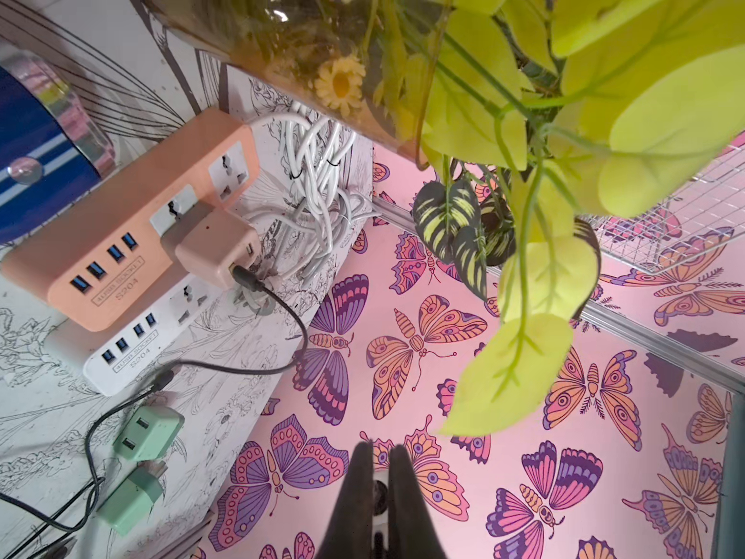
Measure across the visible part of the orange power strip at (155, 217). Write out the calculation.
True size ≈ 15.5 cm
Opposite edges: (43, 300), (254, 145)
Size in the image = √((254 − 43)² + (300 − 145)²) = 262 px
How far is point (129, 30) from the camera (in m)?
0.169
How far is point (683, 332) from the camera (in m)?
0.700
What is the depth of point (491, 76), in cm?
12.3
